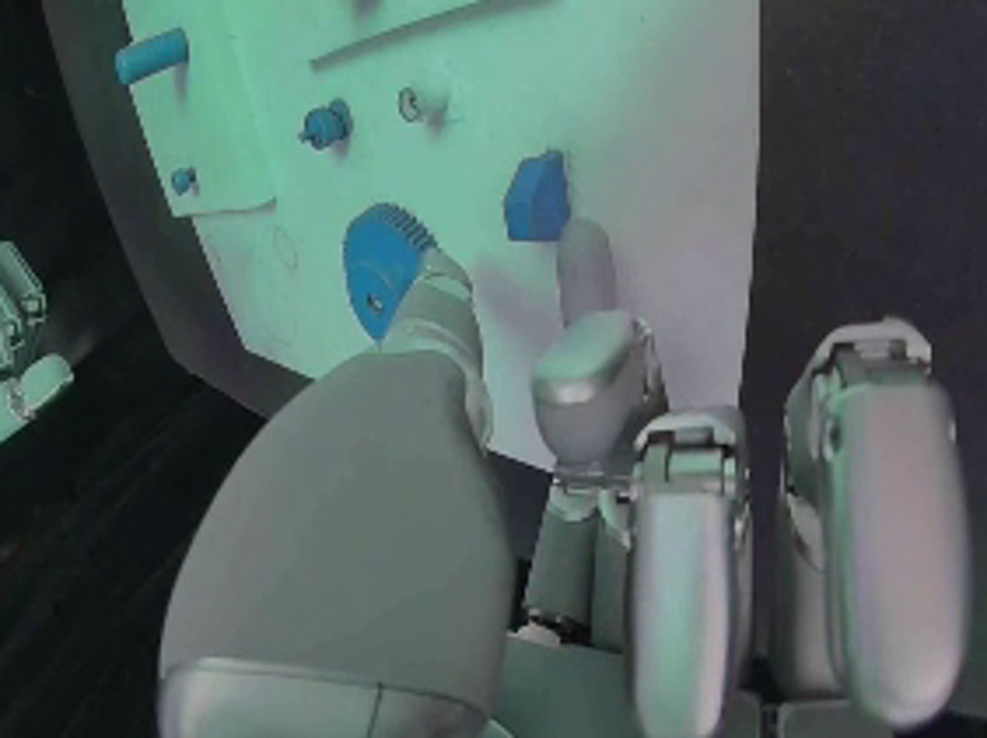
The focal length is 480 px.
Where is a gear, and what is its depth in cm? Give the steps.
Pixel: (386, 264)
Endpoints: (354, 305), (406, 210)
Size in the image = √((406 - 354)² + (305 - 210)²) = 108 px
True size ≈ 4.2 cm
Depth = focal length × true size / size in the image = 480 × 4.2 / 108 = 18.7 cm
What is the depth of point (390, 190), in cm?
18.8
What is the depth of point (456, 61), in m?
0.14
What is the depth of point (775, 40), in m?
0.10
